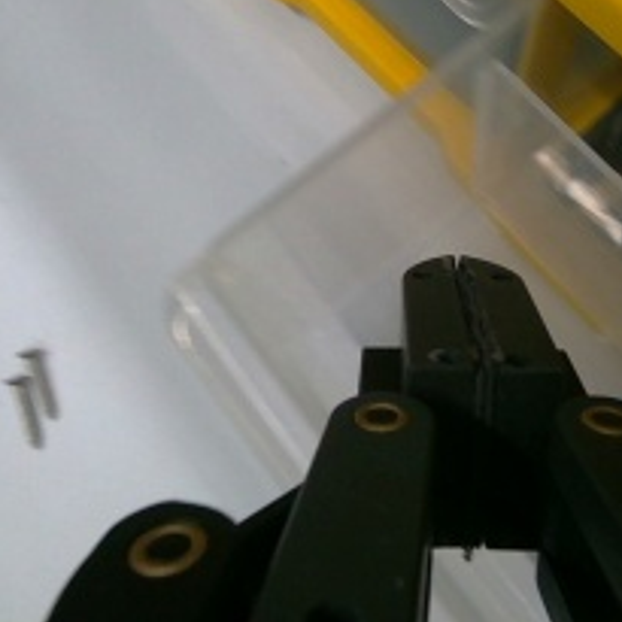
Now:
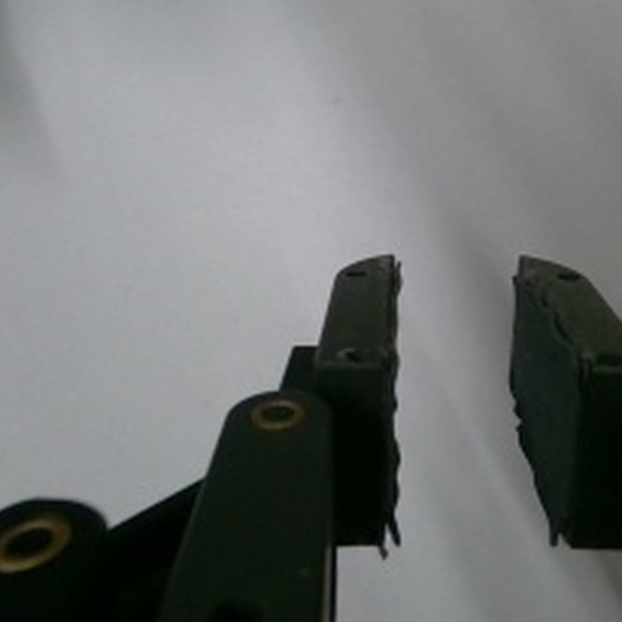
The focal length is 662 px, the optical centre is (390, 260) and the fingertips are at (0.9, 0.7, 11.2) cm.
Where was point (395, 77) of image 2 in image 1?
[40, 173]
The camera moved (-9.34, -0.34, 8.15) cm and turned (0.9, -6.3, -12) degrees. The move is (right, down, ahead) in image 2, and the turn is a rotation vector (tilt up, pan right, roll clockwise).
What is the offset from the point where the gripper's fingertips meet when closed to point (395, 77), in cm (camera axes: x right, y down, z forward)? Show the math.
In image 1: (40, 173)
Lens distortion: small
Corrected for the turn = (40, 173) rotated by (-0.9, 6.3, 12) degrees = (152, 127)
Shift in x = 152 - 395 = -243 px
Pixels from centre = 152 - 390 = -238 px
Depth = (focal length * move right - pixels from centre * move ahead) / shift = (662 * (-9.34) - (-238) * 8.15) / (-243) = (-6183.08 - (-1939.7)) / (-243) = -4243.38 / (-243) = 17.5 cm
Right of the camera = (x - centre x) * depth / focal length = (395 - 390) * 17.5 / 662 = 0.1 cm
Down from the camera = (y - centre y) * depth / focal length = (77 - 260) * 17.5 / 662 = -4.8 cm
From the fingertips = (right, down, depth) - fingertips = (0.1, -4.8, 17.5) - (0.9, 0.7, 11.2) = (-0.8, -5.5, 6.3) cm
If I closed now, would that point be between the fingertips? no
